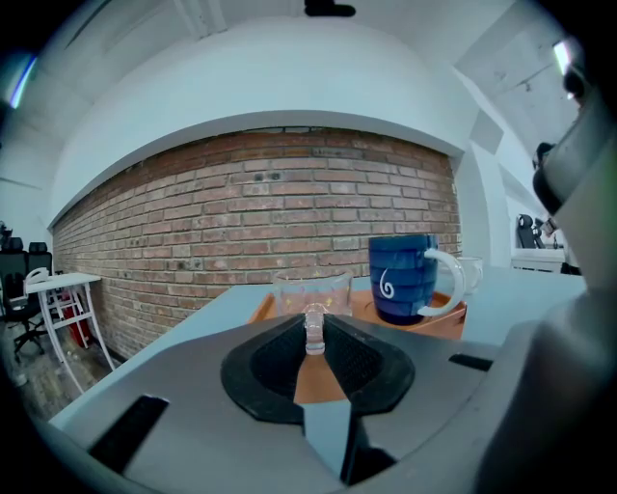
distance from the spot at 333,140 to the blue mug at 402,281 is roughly 68.5 centimeters
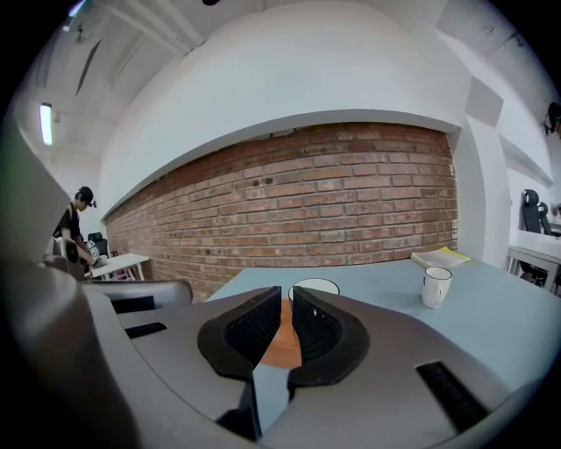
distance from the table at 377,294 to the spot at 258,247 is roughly 55.1 centimeters
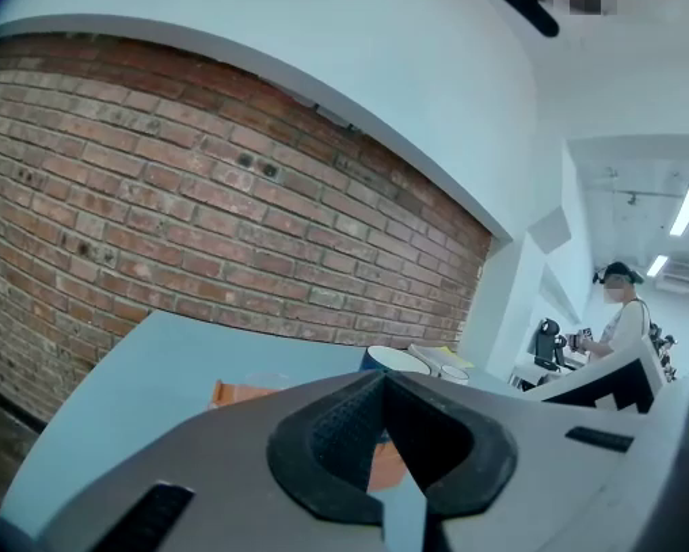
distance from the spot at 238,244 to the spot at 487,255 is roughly 110.5 centimeters
